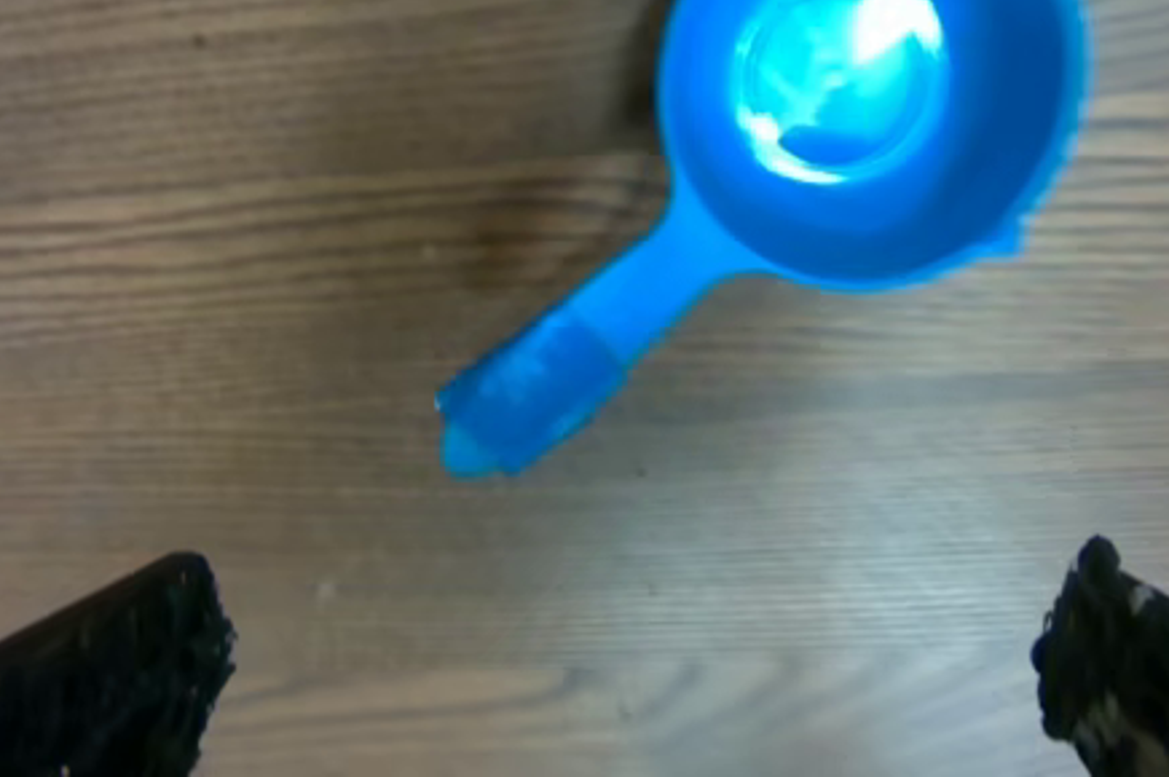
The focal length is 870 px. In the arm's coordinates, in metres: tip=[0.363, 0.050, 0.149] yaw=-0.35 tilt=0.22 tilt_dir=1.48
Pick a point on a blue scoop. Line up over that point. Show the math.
Blue scoop: at (878, 57)
Going straight down, the gripper lands at: (674, 335)
Error right in the image ≈ 0.049 m
Error up in the image ≈ 0.062 m
Image right, in the arm's axes = (cos(yaw), sin(yaw)) = (cos(-0.35), sin(-0.35)) = (0.939, -0.343)
Image up, in the arm's axes = (-sin(yaw), cos(yaw)) = (0.343, 0.939)
Move = error right × image right + error up × image up = 0.049 × (0.939, -0.343) + 0.062 × (0.343, 0.939) = (0.067, 0.041) m
New position = tip + move = (0.363, 0.050) + (0.067, 0.041) = (0.430, 0.091) m
Distance to move = √(0.067² + 0.041²) = 0.079 m
Lined up before the move (within 0.02 m)? 0.079 ≥ 0.02, so no
